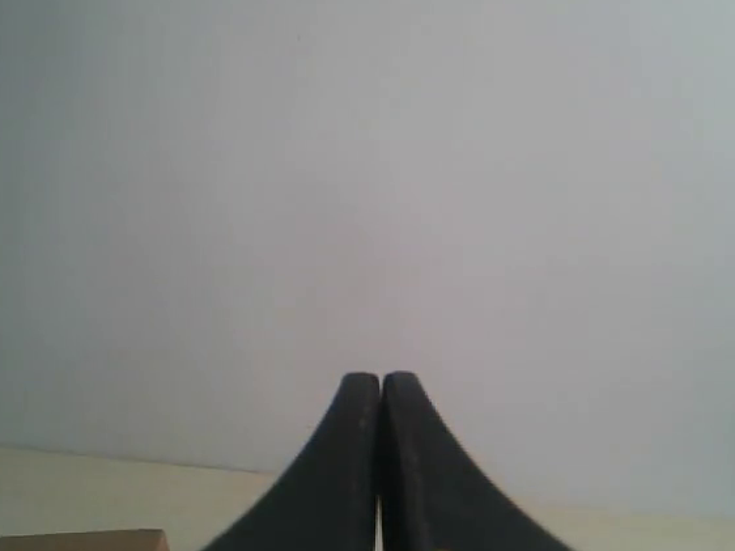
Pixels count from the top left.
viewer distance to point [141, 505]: 76.3 centimetres.
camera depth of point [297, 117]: 67.4 centimetres.
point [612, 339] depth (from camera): 69.7 centimetres.
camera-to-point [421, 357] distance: 74.2 centimetres.
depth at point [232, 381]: 80.1 centimetres.
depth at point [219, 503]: 76.8 centimetres.
